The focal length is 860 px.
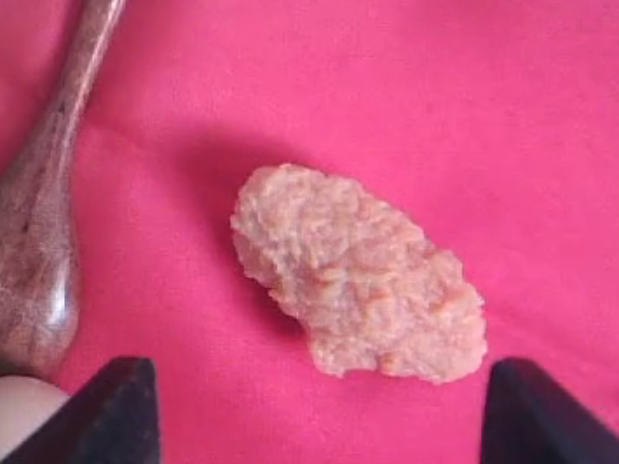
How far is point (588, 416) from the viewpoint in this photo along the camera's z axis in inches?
3.96

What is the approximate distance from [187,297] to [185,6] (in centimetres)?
7.5

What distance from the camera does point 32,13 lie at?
0.715 feet

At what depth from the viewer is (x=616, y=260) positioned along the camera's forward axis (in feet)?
0.75

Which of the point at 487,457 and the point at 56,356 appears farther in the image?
the point at 56,356

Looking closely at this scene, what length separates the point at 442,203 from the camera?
0.740ft

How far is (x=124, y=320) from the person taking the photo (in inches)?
8.82

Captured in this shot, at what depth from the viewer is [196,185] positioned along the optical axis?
0.729ft

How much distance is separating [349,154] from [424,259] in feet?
0.12

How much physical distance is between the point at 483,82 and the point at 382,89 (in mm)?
27

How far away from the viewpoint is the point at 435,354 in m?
0.21

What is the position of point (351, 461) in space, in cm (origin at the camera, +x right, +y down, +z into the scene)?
(1.1, 6.0, 23.0)

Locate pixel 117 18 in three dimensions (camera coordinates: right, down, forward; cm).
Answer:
(-4.9, -5.5, 21.7)

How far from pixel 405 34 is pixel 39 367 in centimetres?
12.5

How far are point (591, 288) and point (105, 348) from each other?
0.420 ft

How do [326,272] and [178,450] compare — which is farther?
[178,450]

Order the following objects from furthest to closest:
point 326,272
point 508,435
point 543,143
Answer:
1. point 543,143
2. point 326,272
3. point 508,435

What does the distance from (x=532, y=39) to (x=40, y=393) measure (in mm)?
150

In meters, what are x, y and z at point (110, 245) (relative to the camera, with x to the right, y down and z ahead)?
(-0.051, 0.003, 0.222)

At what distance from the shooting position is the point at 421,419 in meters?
0.23

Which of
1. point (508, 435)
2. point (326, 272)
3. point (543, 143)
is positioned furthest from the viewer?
point (543, 143)

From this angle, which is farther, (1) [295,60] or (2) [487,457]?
(1) [295,60]

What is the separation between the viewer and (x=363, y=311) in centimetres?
20.4
